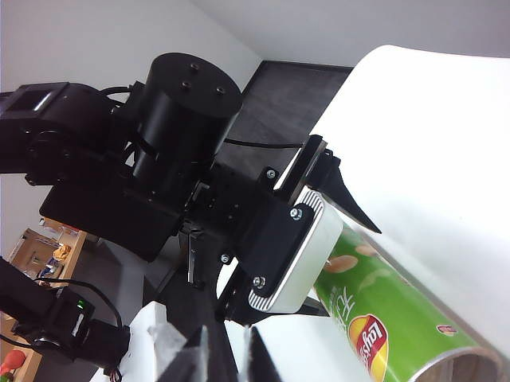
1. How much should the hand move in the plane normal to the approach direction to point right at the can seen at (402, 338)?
right: 90 mm; down: 101 mm
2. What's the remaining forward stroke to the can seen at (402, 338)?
73 mm
